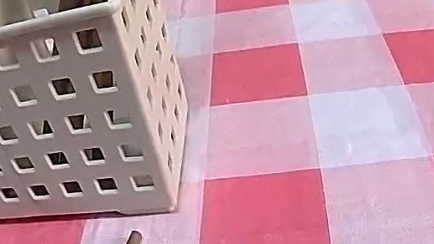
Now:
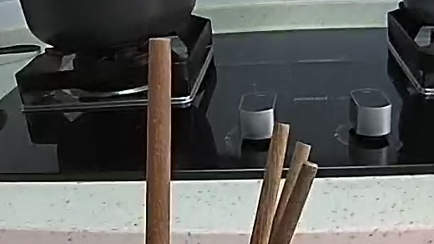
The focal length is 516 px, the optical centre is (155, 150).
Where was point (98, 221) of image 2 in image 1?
out of view
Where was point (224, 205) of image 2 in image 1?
out of view
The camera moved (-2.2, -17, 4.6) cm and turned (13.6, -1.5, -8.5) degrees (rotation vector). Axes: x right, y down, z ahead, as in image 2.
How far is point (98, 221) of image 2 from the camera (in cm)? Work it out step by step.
Match in image 1: out of view, so can't triangulate
Depth by eye: about 39.5 cm
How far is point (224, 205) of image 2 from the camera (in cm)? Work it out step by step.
Match in image 1: out of view, so can't triangulate
Depth by eye: about 39.1 cm
